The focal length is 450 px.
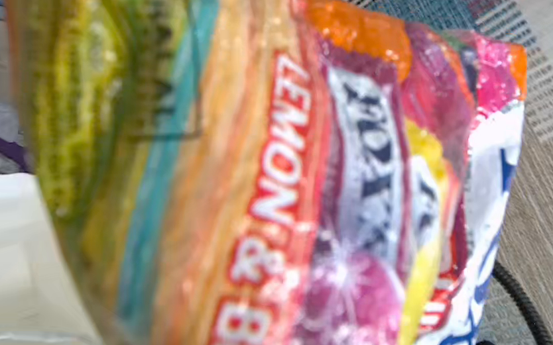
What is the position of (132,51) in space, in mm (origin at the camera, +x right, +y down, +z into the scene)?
(-19, -15, 59)

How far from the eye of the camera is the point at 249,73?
6.2cm

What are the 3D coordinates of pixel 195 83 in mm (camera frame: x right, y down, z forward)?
(-11, -11, 59)

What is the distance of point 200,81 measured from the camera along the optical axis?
0.194 feet

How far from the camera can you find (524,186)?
26.44 inches

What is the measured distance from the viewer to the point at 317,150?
0.064 metres

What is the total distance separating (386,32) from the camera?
7.7cm

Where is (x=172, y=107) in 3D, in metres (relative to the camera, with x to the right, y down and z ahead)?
(-0.014, -0.008, 0.058)

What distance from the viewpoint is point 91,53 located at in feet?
0.190

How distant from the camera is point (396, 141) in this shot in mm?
71

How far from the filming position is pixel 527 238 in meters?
0.677

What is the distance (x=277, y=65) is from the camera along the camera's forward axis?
0.064 m
